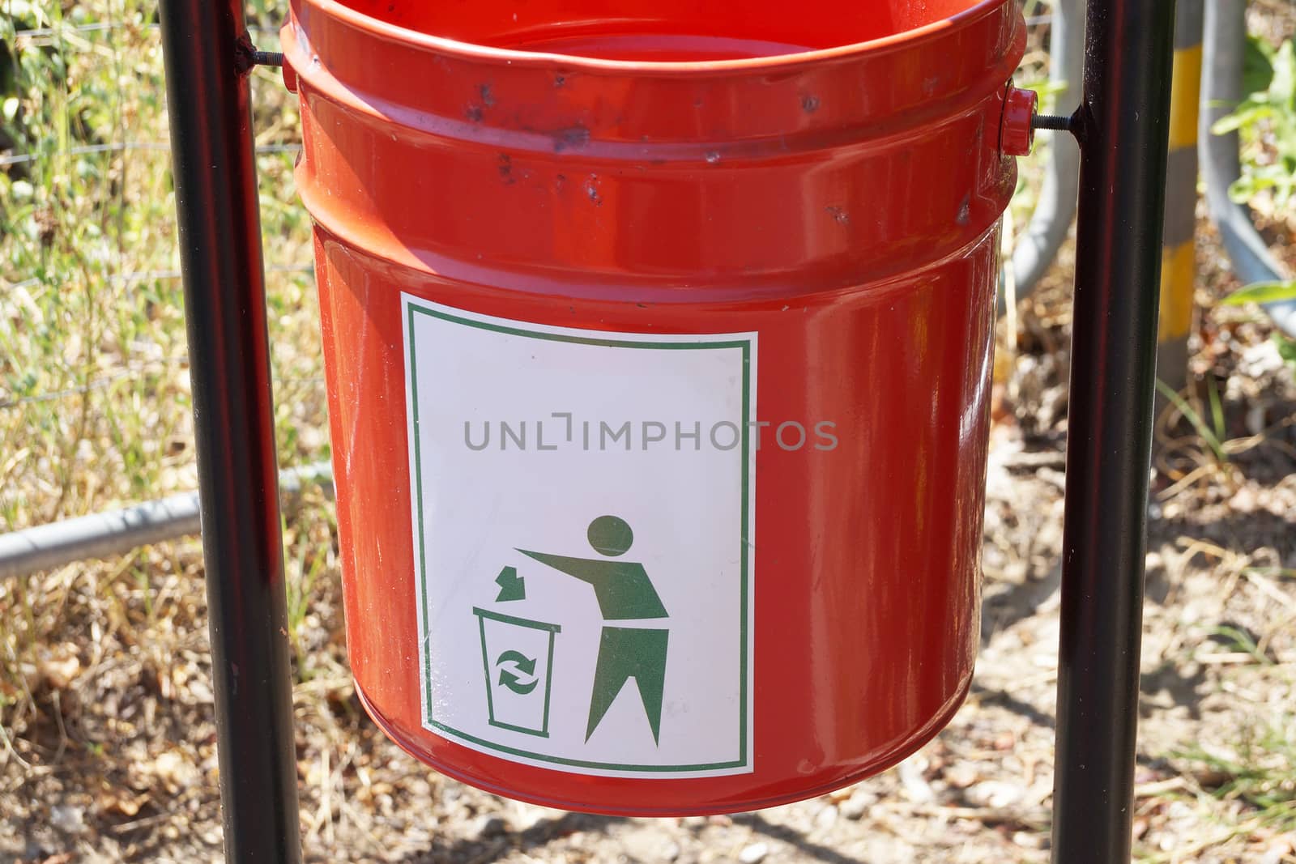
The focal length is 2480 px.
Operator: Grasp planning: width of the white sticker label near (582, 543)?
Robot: 15.3 centimeters
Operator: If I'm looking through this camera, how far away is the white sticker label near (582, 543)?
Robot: 111.1 centimeters
